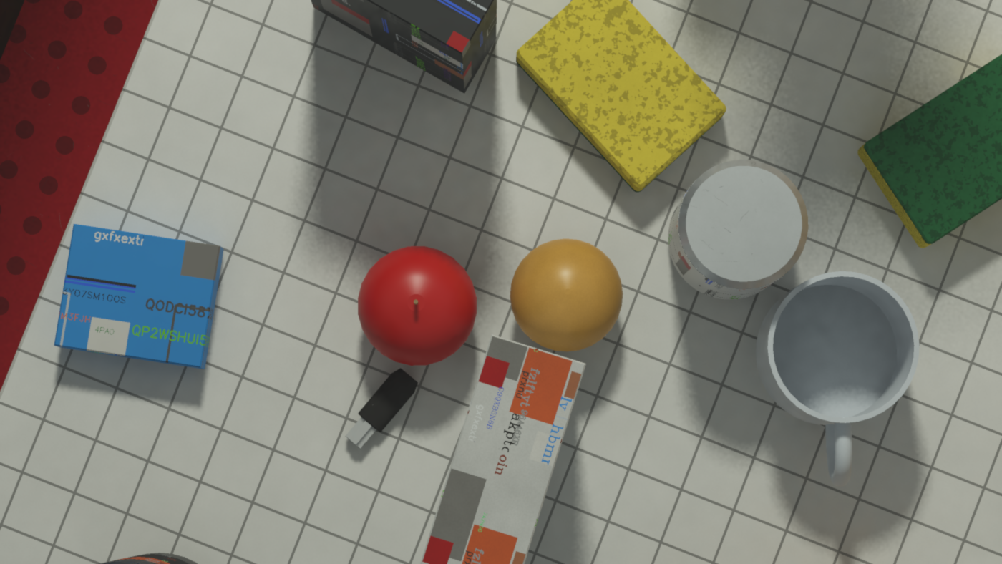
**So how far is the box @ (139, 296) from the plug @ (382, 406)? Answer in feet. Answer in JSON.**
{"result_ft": 0.5}

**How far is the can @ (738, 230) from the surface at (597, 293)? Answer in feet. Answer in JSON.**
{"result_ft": 0.3}

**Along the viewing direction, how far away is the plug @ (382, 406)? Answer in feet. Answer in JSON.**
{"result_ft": 6.1}

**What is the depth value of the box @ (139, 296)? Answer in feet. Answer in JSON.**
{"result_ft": 6.1}

